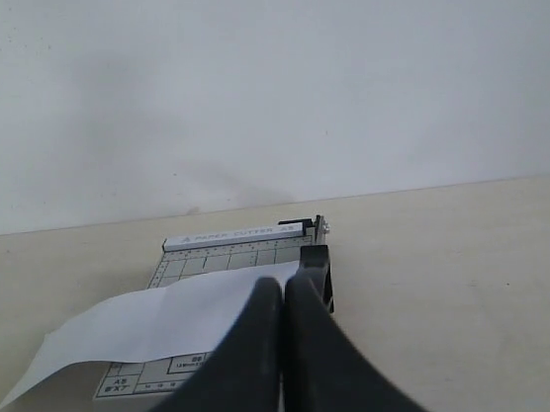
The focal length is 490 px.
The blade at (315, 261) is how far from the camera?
336 millimetres
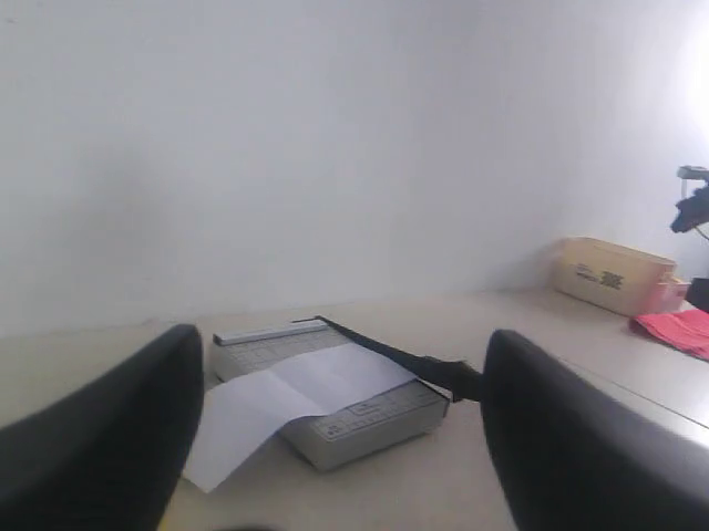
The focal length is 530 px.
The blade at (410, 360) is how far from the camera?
657 millimetres
